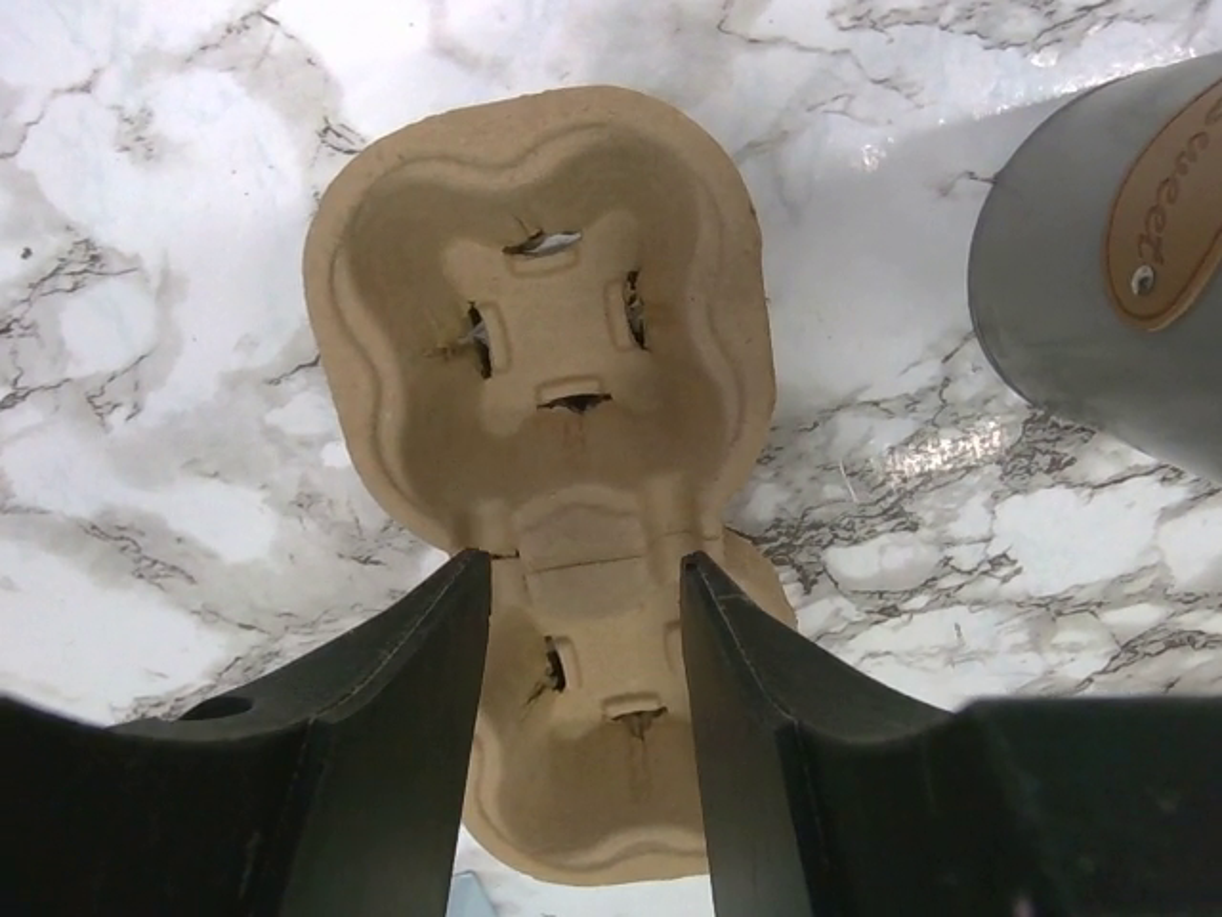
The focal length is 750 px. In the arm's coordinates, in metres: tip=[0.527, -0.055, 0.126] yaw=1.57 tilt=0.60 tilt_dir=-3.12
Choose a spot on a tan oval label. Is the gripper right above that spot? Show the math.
Tan oval label: at (1165, 201)
Where the gripper would land: (593, 497)
Gap right in the image ≈ 0.116 m
Gap up in the image ≈ 0.069 m
Image right, in the arm's axes = (cos(yaw), sin(yaw)) = (cos(1.57), sin(1.57)) = (0.001, 1.000)
Image up, in the arm's axes = (-sin(yaw), cos(yaw)) = (-1.000, 0.001)
Move = gap right × image right + gap up × image up = 0.116 × (0.001, 1.000) + 0.069 × (-1.000, 0.001) = (-0.069, 0.116) m
New position = tip + move = (0.527, -0.055) + (-0.069, 0.116) = (0.458, 0.061) m
Distance to move = √((-0.069)² + 0.116²) = 0.135 m
Lined up (within 0.02 m)? 0.135 ≥ 0.02, so no
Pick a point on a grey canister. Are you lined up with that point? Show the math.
Grey canister: at (1051, 287)
Where the gripper would land: (593, 497)
Gap right in the image ≈ 0.115 m
Gap up in the image ≈ 0.051 m
Image right, in the arm's axes = (cos(yaw), sin(yaw)) = (cos(1.57), sin(1.57)) = (0.001, 1.000)
Image up, in the arm's axes = (-sin(yaw), cos(yaw)) = (-1.000, 0.001)
Move = gap right × image right + gap up × image up = 0.115 × (0.001, 1.000) + 0.051 × (-1.000, 0.001) = (-0.051, 0.115) m
New position = tip + move = (0.527, -0.055) + (-0.051, 0.115) = (0.476, 0.060) m
Distance to move = √((-0.051)² + 0.115²) = 0.126 m
Lined up (within 0.02 m)? 0.126 ≥ 0.02, so no
